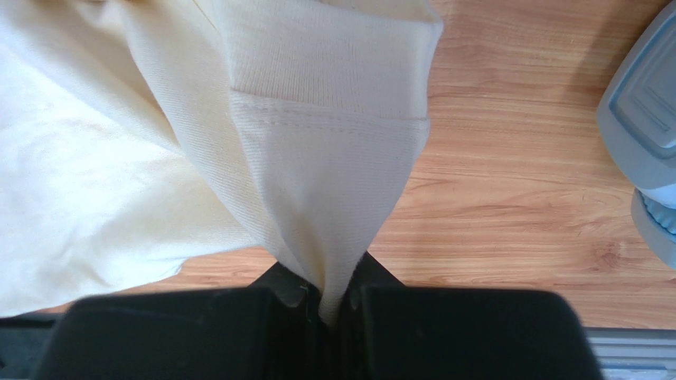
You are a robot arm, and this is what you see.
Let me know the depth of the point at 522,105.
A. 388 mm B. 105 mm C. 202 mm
C.
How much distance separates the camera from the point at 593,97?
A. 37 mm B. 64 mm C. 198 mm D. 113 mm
C.
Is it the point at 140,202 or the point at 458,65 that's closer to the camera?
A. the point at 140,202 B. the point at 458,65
B.
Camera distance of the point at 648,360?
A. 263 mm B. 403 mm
B.
